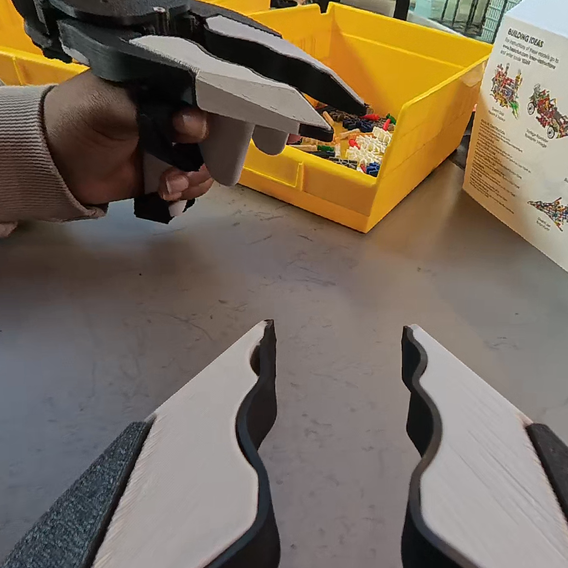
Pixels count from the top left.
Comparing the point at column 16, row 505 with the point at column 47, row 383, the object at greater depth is the point at column 47, row 383.
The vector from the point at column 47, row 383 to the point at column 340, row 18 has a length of 53.3 cm.
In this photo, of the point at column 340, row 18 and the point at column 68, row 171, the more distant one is the point at column 340, row 18.
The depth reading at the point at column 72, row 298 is 29.6 cm.
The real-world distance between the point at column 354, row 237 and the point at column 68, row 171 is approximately 20.3 cm.
